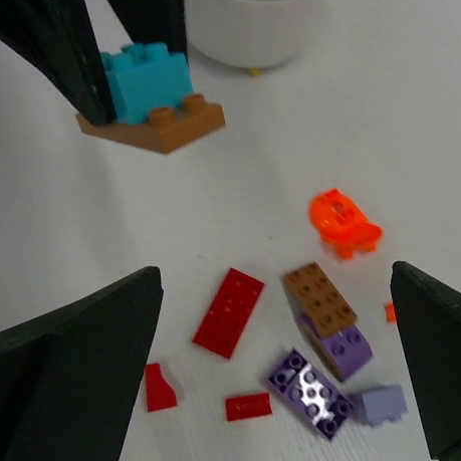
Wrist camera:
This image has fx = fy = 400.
Input: If the arm must stay on the far side of the purple brick at column 302, row 386 from the teal brick at column 149, row 78, which side of the purple brick at column 302, row 386 should it be on, left or right?
A: left B: right
Output: B
Input: Splitting the image down the middle and listing items per half, on which half's list, left or right, does the purple brick at column 302, row 386 not appear?
A: right B: left
Output: B
Input: Which side edge of the image is the teal brick at column 149, row 78 not close to, left or right?
A: left B: right
Output: B
Input: If a robot cleared objects in order of distance from the camera, farthest first, would the purple brick at column 302, row 386 be cleared before the teal brick at column 149, row 78?
A: no B: yes
Output: B
